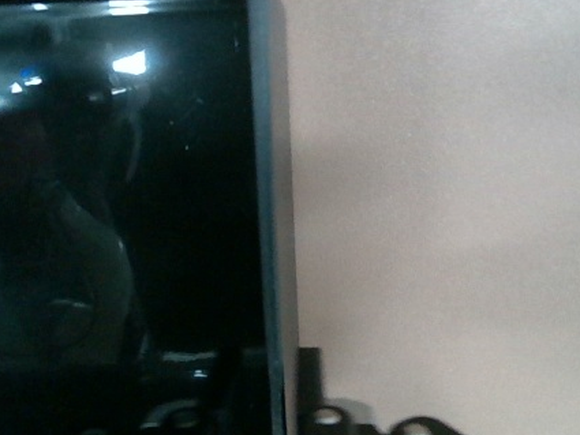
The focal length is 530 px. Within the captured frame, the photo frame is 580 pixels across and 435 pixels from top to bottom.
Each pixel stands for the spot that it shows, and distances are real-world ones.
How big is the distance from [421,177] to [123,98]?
12.0cm

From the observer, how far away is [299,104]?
20.7cm

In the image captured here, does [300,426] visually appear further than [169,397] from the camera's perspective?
No

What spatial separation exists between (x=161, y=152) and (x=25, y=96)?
0.188 ft

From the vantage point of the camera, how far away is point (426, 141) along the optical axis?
20.6 cm

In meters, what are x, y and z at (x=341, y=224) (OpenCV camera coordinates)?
(0.021, 0.003, 0.218)

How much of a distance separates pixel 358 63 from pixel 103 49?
97 mm

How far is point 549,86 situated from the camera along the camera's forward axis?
0.20 meters

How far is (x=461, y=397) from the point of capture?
234 mm

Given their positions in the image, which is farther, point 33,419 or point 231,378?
point 33,419

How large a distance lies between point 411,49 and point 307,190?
0.07 m

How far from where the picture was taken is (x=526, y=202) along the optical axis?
208 millimetres

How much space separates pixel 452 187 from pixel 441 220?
0.046ft

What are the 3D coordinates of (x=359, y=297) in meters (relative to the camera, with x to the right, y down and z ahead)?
(0.030, 0.034, 0.226)

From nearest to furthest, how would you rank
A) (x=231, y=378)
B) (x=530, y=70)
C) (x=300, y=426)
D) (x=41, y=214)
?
(x=300, y=426) → (x=231, y=378) → (x=530, y=70) → (x=41, y=214)

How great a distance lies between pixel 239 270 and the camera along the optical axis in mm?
218

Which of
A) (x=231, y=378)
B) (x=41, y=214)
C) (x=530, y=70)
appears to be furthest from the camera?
(x=41, y=214)

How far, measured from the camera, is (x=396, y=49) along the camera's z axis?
198 millimetres

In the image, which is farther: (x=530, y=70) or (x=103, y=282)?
(x=103, y=282)

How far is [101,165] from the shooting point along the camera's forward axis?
0.21 metres

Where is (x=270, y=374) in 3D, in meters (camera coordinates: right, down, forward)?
(-0.004, 0.036, 0.123)

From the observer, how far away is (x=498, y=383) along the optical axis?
23.0 cm
